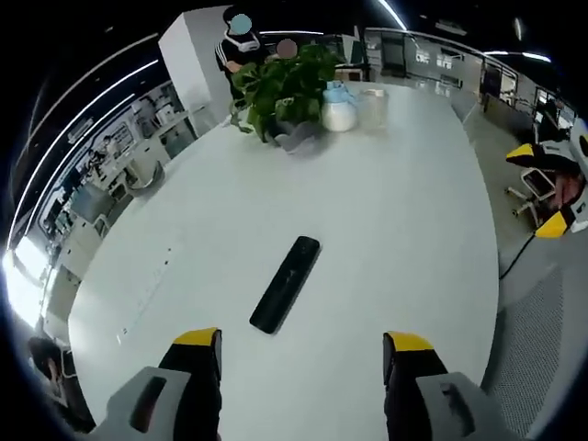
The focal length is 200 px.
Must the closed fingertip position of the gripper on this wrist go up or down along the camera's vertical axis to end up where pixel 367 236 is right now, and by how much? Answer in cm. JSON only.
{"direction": "up", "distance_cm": 4.8}

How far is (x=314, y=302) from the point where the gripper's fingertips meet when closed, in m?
0.132

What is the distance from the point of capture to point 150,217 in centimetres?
46.8

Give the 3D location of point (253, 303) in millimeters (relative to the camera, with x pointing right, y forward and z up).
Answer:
(-72, 262, -99)

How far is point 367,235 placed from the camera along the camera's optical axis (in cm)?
29.4

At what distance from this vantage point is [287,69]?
1.185 ft

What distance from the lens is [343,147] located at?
45.8cm

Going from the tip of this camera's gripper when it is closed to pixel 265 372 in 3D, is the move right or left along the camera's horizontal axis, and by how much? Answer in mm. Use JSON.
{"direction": "left", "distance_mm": 46}

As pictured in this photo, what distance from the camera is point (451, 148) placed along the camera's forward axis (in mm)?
402

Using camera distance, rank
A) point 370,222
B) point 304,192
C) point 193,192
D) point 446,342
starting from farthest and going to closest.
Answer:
1. point 193,192
2. point 304,192
3. point 370,222
4. point 446,342

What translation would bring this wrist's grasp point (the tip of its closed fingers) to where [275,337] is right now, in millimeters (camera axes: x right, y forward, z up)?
(-34, 104, -85)

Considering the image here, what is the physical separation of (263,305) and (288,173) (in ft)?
0.982

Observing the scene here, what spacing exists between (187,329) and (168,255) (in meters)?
0.185

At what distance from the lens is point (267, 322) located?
23.1 cm

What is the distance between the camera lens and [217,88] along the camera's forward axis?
173.6 cm

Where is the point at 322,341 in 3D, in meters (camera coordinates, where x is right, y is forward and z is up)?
(0.024, 0.216, -0.133)

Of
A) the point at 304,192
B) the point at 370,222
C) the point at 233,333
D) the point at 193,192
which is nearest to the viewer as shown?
the point at 233,333

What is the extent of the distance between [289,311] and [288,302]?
13 mm

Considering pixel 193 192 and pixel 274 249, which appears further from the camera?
pixel 193 192

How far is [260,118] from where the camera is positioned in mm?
466

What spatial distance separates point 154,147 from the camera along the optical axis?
1.600 metres

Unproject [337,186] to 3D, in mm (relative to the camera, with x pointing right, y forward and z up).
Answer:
(69, 373, 97)

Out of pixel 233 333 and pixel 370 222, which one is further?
pixel 370 222

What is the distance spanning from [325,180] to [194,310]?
350 millimetres

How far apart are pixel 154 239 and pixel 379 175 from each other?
0.567 meters

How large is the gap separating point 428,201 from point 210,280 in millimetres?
419

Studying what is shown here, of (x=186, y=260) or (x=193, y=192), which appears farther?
(x=193, y=192)
